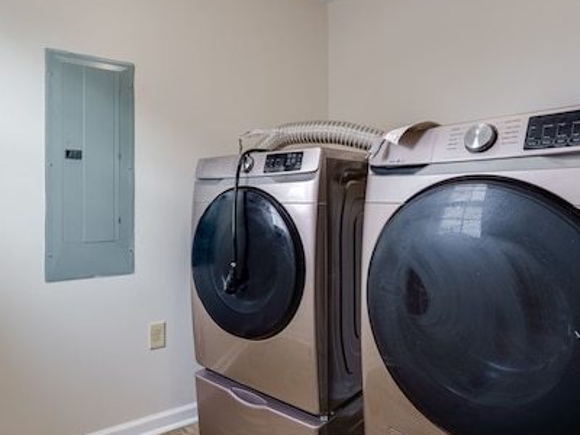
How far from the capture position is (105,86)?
156 cm

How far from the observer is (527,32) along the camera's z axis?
162 centimetres

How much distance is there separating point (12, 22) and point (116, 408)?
64.6 inches

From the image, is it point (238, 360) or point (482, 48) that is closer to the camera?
point (238, 360)

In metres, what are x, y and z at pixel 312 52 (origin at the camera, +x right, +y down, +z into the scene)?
(0.13, -1.02, 2.37)

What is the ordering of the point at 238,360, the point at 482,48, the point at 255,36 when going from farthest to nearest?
1. the point at 255,36
2. the point at 482,48
3. the point at 238,360

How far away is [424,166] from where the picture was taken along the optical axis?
3.17 ft

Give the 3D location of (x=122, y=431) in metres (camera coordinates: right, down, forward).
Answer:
(-0.74, 0.93, 1.66)

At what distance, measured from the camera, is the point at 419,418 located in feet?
3.21

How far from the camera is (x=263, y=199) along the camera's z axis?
134 centimetres

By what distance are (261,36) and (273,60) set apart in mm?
140

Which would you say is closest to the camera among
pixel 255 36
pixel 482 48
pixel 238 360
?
pixel 238 360

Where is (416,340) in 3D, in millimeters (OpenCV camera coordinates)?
(289, 283, 960)

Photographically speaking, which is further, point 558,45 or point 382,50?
point 382,50

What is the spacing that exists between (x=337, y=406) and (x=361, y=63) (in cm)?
180

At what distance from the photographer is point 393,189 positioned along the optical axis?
101cm

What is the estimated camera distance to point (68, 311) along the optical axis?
1.52m

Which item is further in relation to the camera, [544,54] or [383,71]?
[383,71]

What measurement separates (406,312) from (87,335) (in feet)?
4.28

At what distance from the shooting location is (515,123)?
85 cm

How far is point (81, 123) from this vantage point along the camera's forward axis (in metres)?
1.51

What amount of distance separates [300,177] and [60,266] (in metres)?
1.04

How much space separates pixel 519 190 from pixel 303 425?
960 mm
